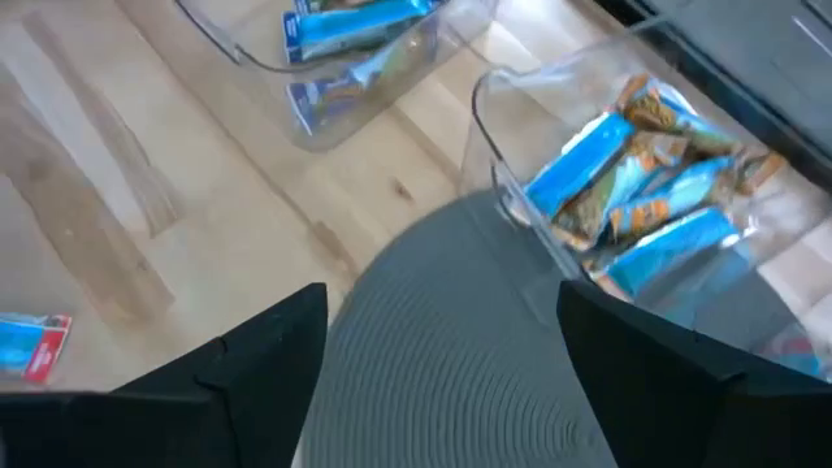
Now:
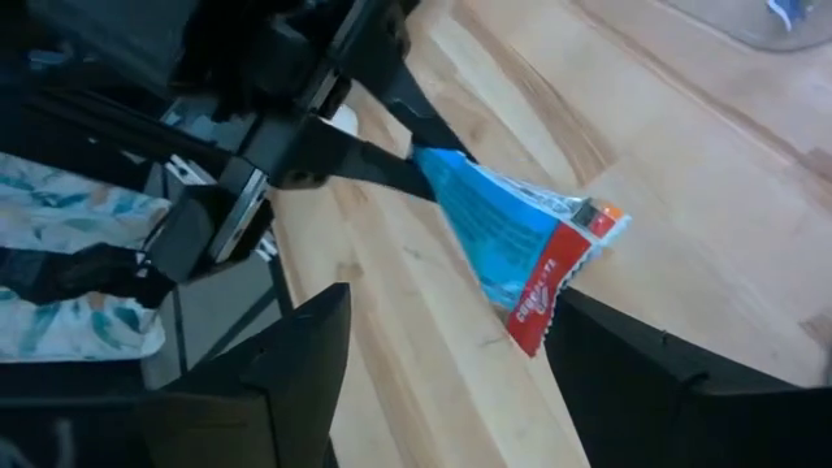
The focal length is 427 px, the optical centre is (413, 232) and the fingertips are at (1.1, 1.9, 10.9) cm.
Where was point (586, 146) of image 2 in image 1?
[161, 198]
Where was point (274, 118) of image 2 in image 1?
out of view
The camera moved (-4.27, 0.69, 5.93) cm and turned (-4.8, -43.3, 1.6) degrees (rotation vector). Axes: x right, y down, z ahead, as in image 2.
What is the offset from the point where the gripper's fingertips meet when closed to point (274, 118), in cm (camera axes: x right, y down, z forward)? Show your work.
In image 1: out of view, so can't triangulate
Estimated depth ≈ 15.2 cm
Right of the camera = (x - centre x) · depth / focal length = (274 - 413) · 15.2 / 427 = -4.9 cm
Down from the camera = (y - centre y) · depth / focal length = (118 - 232) · 15.2 / 427 = -4.1 cm
From the fingertips = (right, down, depth) - fingertips = (-4.9, -4.1, 15.2) - (1.1, 1.9, 10.9) = (-6.0, -6.0, 4.3) cm
Would closing now pinch that exact spot? no
